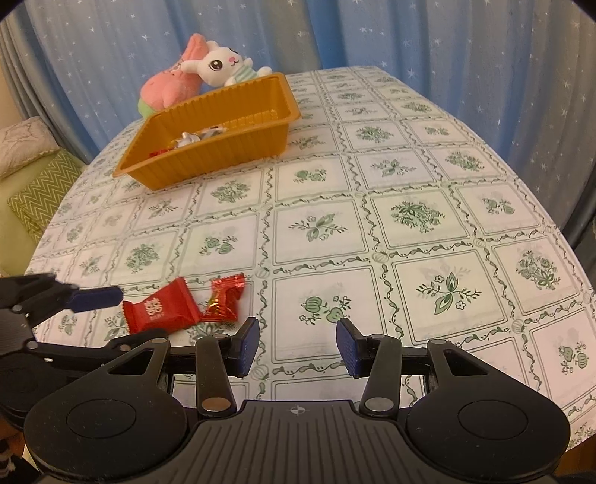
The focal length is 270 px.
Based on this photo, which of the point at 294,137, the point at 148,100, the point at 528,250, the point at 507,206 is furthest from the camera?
the point at 148,100

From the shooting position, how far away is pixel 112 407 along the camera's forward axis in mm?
47

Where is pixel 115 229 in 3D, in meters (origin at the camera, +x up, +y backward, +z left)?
(0.039, -0.332, 0.257)

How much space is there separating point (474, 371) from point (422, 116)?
43.7 cm

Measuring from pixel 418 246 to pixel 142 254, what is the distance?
0.29m

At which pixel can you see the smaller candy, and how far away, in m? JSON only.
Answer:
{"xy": [224, 298], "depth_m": 0.207}

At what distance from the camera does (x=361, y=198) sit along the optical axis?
0.915ft

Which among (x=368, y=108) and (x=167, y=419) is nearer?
(x=167, y=419)

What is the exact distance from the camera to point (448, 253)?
0.22 metres

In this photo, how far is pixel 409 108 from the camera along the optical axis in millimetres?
398

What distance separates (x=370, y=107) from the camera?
419 millimetres

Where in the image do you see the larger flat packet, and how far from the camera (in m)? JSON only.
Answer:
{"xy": [160, 311], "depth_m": 0.205}

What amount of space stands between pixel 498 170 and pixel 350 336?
32.0 centimetres

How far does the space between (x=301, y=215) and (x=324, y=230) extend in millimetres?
32

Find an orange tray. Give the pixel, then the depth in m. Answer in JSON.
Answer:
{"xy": [224, 149], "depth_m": 0.331}

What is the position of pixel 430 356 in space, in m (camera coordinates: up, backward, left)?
(-0.031, -0.076, -0.042)

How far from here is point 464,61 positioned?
1.832 ft

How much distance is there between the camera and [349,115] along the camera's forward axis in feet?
1.33

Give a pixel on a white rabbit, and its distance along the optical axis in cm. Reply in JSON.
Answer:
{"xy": [220, 65], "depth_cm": 47.1}

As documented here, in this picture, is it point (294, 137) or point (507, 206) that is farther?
point (294, 137)

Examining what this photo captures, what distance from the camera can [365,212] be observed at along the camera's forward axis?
0.870 ft
